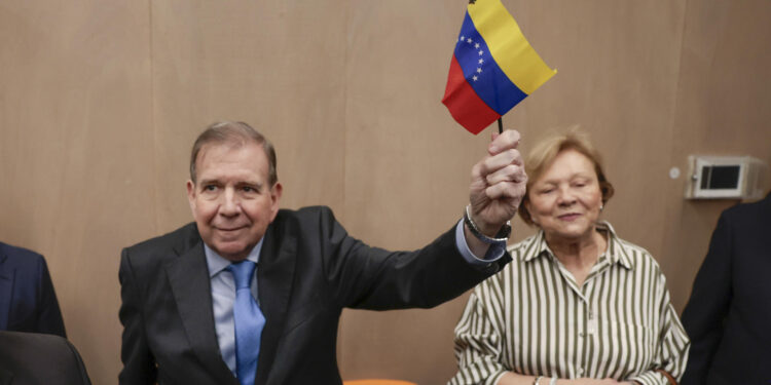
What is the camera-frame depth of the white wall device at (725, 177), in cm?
280.5
